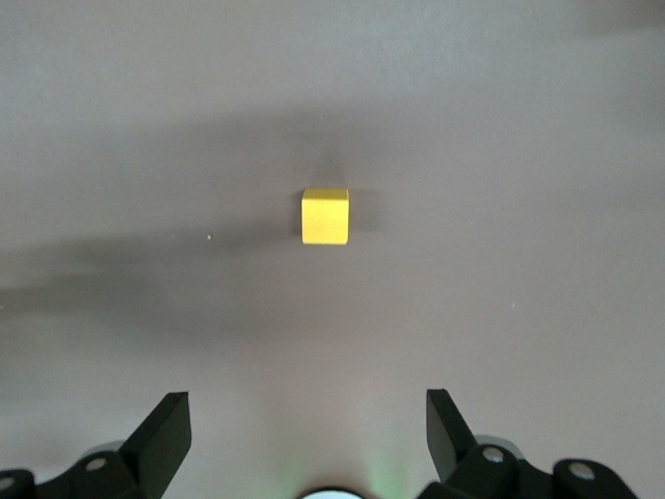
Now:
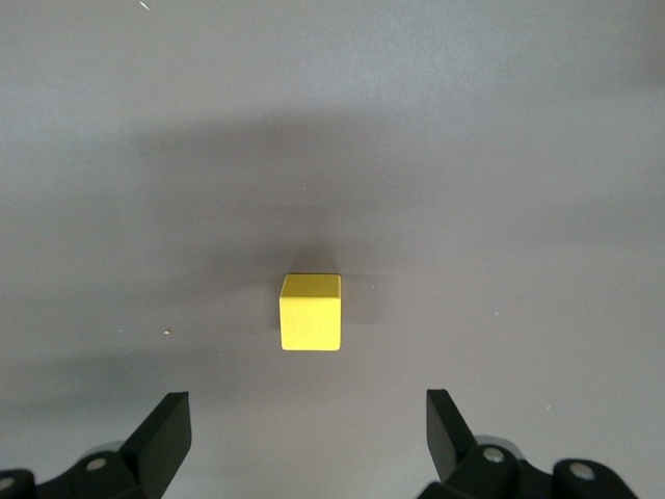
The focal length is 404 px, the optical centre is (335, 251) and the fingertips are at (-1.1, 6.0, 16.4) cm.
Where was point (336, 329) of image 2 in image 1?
[344, 226]
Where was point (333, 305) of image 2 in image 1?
[343, 205]
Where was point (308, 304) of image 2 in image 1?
[324, 204]
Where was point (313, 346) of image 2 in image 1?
[326, 240]
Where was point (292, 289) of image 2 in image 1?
[311, 194]
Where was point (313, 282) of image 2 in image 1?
[327, 191]
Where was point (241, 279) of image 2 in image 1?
[269, 191]
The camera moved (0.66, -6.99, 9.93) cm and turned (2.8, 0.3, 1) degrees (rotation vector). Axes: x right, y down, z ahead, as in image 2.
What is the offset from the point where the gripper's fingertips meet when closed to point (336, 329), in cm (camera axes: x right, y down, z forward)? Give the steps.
Match in image 1: (344, 226)
Lens distortion: small
Without the rotation = (344, 226) rotated by (-2.8, -0.3, -1) degrees = (342, 246)
Disparity in y = 246 - 329 = -83 px
Pixels from centre = 246 - 251 = -5 px
Depth = (focal length × move down - pixels from centre × move ahead) / disparity = (404 × (-6.99) - (-5) × 9.93) / (-83) = (-2823.96 - (-49.65)) / (-83) = -2774.31 / (-83) = 33.4 cm
Right of the camera = (x - centre x) × depth / focal length = (336 - 335) × 33.4 / 404 = 0.1 cm
Down from the camera = (y - centre y) × depth / focal length = (329 - 251) × 33.4 / 404 = 6.4 cm
Offset = (right, down, depth) - fingertips = (0.1, 6.4, 33.4) - (-1.1, 6.0, 16.4) = (1.2, 0.4, 17.0) cm
Between the fingers? no
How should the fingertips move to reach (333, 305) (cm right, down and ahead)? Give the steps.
Match in image 1: (343, 205)
Lens distortion: small
Without the rotation = (343, 205) rotated by (-2.8, -0.3, -1) degrees = (340, 225)
Disparity in y = 225 - 305 = -80 px
Pixels from centre = 225 - 251 = -26 px
Depth = (focal length × move down - pixels from centre × move ahead) / disparity = (404 × (-6.99) - (-26) × 9.93) / (-80) = (-2823.96 - (-258.18)) / (-80) = -2565.78 / (-80) = 32.1 cm
Right of the camera = (x - centre x) × depth / focal length = (333 - 335) × 32.1 / 404 = -0.2 cm
Down from the camera = (y - centre y) × depth / focal length = (305 - 251) × 32.1 / 404 = 4.3 cm
Offset = (right, down, depth) - fingertips = (-0.2, 4.3, 32.1) - (-1.1, 6.0, 16.4) = (0.9, -1.7, 15.7) cm
Between the fingers? no
